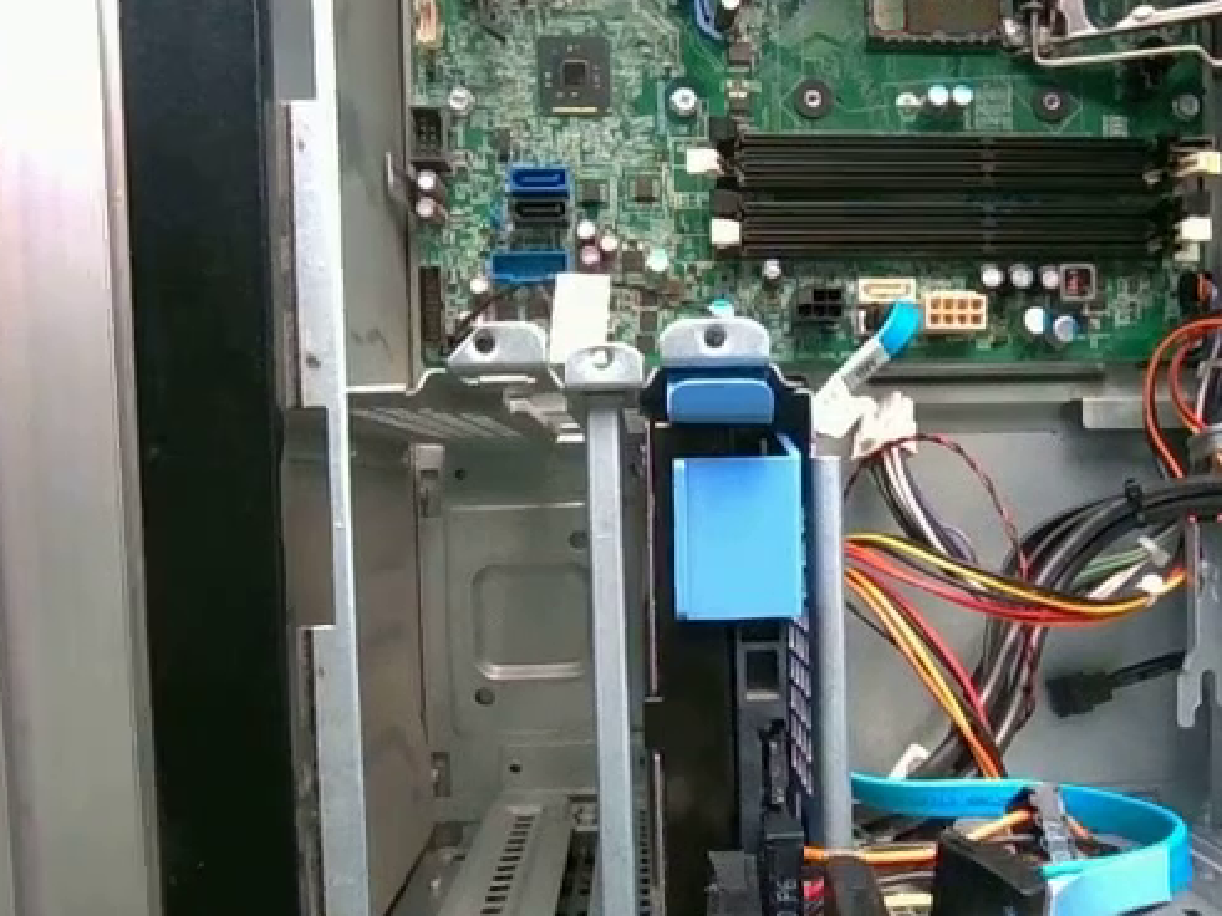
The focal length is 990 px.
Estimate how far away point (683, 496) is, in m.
0.16
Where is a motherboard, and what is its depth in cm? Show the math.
Position in the image: (782, 120)
Edge pixels: (409, 139), (1200, 139)
Span in the image = 1200 - 409 = 791 px
True span ≈ 23.5 cm
Depth = focal length * true span / span in the image = 990 * 23.5 / 791 = 29.4 cm
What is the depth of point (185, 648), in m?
0.14
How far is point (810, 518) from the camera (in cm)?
16.7
